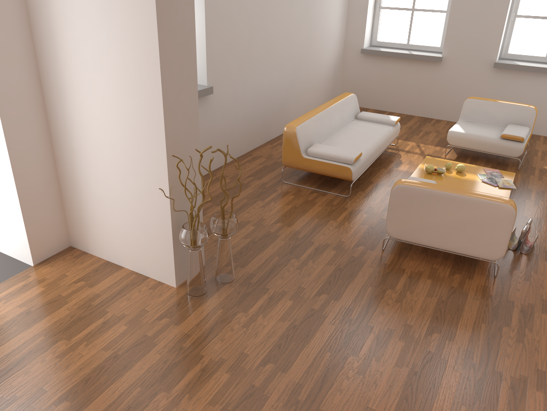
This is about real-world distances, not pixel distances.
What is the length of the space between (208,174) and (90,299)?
2.40 meters

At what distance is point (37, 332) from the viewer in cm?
301

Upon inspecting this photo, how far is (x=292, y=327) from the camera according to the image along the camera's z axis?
3.13 metres

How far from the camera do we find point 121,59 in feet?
9.57

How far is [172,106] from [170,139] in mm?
210

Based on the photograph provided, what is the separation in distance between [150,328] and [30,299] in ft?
3.10

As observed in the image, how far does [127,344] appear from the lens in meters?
2.94

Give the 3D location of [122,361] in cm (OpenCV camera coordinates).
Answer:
(-90, 92, 281)

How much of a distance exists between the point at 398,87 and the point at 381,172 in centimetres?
296

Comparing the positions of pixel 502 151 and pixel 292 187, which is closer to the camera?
pixel 292 187

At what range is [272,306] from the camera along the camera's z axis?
332cm

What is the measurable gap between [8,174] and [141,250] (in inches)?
42.3

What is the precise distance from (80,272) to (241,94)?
2.98 metres

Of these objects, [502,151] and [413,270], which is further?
[502,151]

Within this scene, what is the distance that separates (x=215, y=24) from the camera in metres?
4.94

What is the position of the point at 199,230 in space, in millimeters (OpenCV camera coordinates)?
(-494, 169, 3162)

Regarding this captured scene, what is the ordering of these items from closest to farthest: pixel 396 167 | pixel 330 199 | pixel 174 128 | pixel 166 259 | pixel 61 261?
pixel 174 128, pixel 166 259, pixel 61 261, pixel 330 199, pixel 396 167

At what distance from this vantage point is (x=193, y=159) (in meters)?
3.30

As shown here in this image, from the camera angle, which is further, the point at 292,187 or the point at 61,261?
the point at 292,187

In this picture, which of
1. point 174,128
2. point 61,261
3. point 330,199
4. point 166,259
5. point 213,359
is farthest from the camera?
point 330,199

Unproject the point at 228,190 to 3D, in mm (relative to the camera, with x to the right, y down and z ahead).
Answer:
(-478, -163, 5073)

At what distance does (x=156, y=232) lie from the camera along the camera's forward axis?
3.36 m

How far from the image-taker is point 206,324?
314 centimetres
